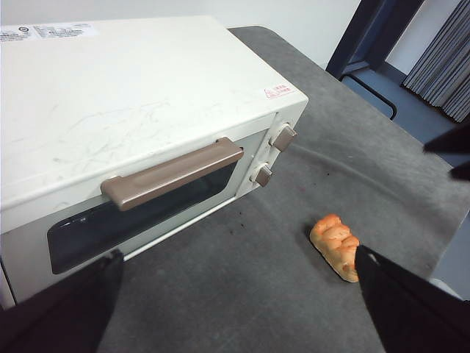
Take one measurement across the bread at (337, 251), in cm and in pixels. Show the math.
Physical size ≈ 5.9 cm
Edges: (326, 261), (356, 237)
Apparent size = √((356 - 326)² + (261 - 237)²) = 38 px
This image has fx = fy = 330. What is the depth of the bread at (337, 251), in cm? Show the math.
Depth = focal length × physical size / apparent size = 330 × 5.9 / 38 = 51.2 cm
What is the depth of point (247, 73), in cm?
41.4
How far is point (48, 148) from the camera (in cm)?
24.5
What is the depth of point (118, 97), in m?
0.31
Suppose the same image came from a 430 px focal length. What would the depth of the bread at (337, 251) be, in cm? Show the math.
Depth = focal length × physical size / apparent size = 430 × 5.9 / 38 = 66.8 cm
